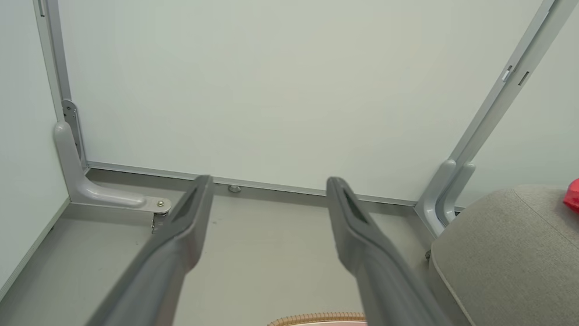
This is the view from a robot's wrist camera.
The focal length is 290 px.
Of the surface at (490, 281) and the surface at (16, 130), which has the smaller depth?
the surface at (16, 130)
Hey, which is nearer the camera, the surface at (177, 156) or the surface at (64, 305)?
the surface at (64, 305)
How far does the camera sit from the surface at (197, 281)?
roughly 0.594 m
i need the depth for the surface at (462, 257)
roughly 0.583 m
